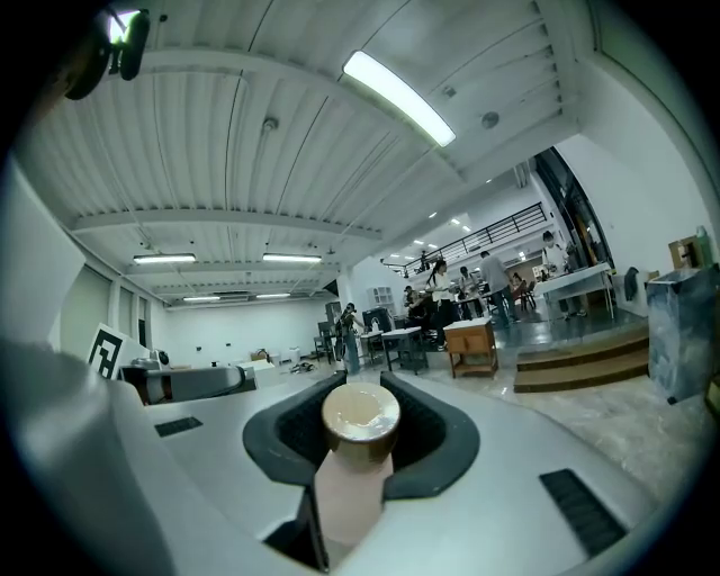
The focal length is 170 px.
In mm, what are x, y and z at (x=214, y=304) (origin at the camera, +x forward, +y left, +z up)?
(4673, 5101, -612)

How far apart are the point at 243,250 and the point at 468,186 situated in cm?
416.9

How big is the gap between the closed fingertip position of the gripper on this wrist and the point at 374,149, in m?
2.17

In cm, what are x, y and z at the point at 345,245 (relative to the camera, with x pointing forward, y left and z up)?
(386.2, 41.7, 94.3)

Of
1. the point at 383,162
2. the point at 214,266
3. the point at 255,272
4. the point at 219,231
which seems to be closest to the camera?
the point at 383,162

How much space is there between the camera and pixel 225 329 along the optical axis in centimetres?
480.6

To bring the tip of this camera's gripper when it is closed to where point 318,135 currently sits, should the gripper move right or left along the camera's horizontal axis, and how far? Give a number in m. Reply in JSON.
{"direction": "left", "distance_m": 0.431}

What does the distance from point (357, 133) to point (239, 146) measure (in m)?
1.17

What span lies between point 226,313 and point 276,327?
6.054ft

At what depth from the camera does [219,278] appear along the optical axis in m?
3.91

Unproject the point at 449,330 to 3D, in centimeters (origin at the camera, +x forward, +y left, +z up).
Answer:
(217.3, -118.6, -60.9)

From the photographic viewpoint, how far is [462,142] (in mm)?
1542

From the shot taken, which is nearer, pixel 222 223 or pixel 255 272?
pixel 222 223

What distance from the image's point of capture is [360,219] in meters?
3.01

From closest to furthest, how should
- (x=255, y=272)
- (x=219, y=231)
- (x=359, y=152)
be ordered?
(x=359, y=152), (x=219, y=231), (x=255, y=272)

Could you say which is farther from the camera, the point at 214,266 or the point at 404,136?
the point at 214,266

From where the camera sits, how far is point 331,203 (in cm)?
238.5

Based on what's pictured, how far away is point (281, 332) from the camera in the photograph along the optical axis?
5.65 meters

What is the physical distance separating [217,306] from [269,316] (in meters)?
1.88

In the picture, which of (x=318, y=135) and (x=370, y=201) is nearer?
(x=318, y=135)

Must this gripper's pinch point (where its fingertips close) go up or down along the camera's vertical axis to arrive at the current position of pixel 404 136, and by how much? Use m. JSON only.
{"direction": "up", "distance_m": 1.553}

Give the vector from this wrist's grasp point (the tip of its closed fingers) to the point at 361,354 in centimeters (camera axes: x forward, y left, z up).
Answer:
(412.4, 5.1, -173.2)

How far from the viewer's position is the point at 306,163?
160.0 cm

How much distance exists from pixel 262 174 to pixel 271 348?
18.232 feet

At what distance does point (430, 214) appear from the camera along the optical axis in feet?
8.65

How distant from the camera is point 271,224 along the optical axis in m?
2.24

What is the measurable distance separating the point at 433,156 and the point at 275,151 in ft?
5.79
